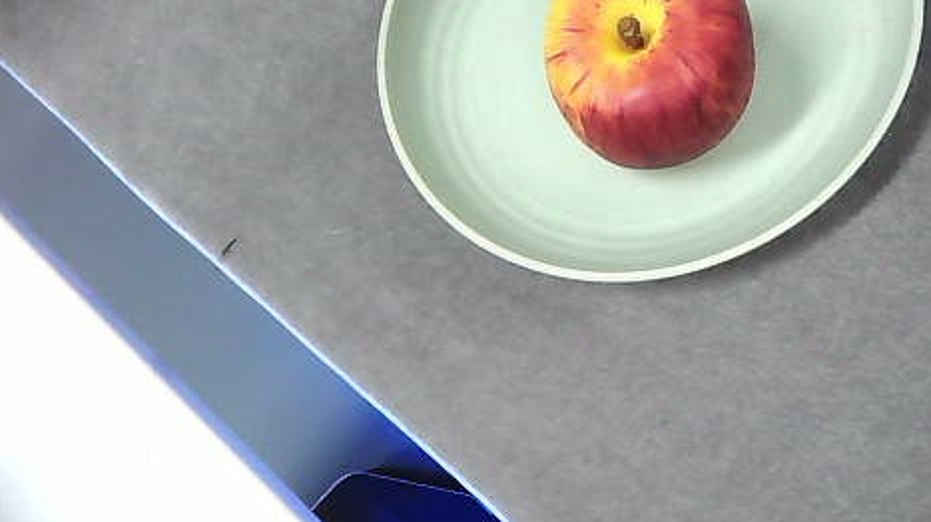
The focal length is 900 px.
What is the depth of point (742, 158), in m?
0.34
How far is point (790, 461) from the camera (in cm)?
31.2
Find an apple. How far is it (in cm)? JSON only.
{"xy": [648, 34], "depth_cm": 29.1}
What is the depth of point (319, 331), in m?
0.37
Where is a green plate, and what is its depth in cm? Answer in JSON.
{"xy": [485, 144], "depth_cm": 36.3}
